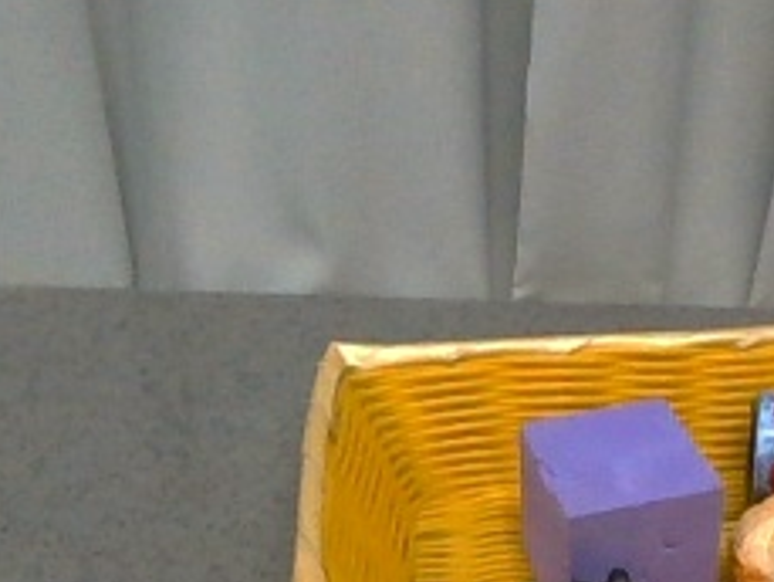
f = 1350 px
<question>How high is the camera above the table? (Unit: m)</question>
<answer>0.346 metres</answer>
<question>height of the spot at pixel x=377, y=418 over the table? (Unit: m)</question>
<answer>0.038 metres</answer>
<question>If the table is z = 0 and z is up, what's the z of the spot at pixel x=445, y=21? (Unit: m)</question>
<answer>0.147 metres</answer>
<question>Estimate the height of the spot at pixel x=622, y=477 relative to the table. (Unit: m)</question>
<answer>0.068 metres</answer>
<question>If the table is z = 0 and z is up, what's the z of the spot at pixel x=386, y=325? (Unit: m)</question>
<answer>0.000 metres</answer>
